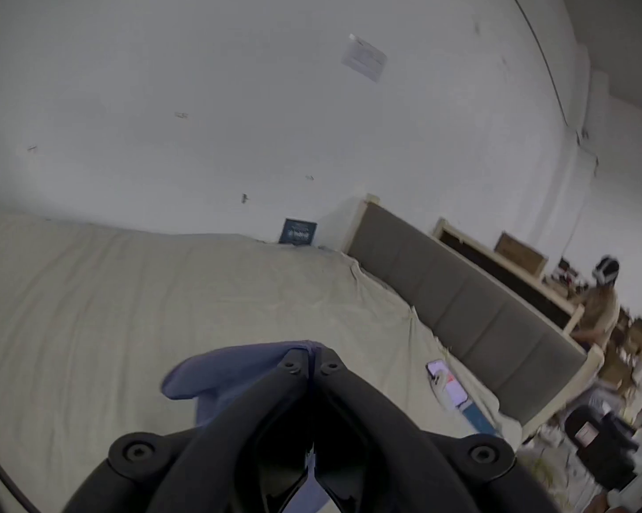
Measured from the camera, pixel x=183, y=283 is 0.664 m away.
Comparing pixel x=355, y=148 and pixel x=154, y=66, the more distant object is pixel x=355, y=148.
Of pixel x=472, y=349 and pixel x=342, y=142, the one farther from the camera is pixel x=342, y=142.
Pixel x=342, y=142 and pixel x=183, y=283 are 0.905 m apart.
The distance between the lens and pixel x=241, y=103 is 0.807 m.
